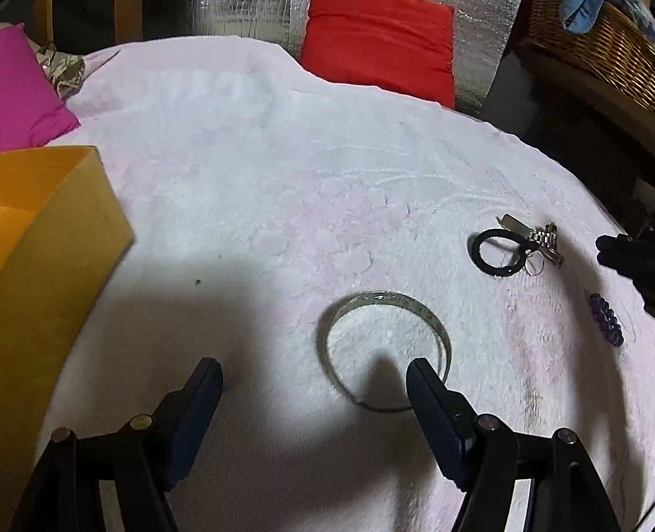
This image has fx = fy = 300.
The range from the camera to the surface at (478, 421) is 7 cm.
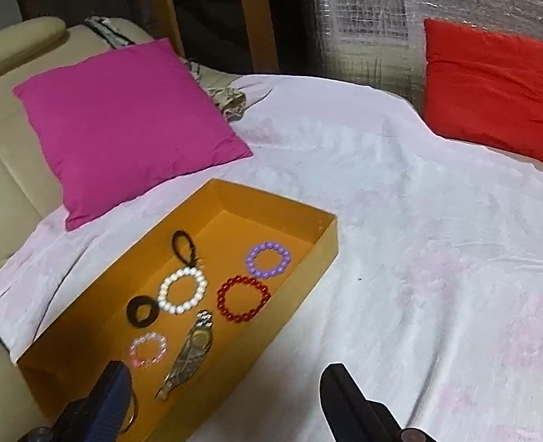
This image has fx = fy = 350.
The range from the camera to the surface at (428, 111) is 86 cm.
